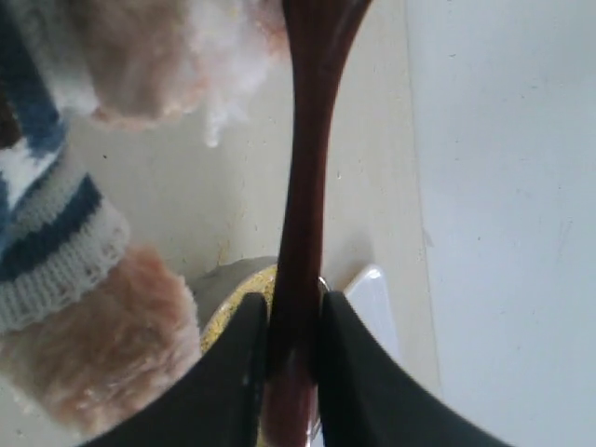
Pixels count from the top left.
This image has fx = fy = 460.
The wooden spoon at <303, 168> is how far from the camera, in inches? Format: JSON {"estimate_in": 4.1}
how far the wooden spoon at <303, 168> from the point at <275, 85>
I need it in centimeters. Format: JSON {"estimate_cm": 24.0}
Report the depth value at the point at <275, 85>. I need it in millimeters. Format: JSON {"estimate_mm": 331}
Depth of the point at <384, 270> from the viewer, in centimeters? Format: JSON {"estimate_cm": 50.0}
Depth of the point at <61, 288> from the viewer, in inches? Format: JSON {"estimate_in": 4.4}
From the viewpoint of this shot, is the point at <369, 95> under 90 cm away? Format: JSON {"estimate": true}
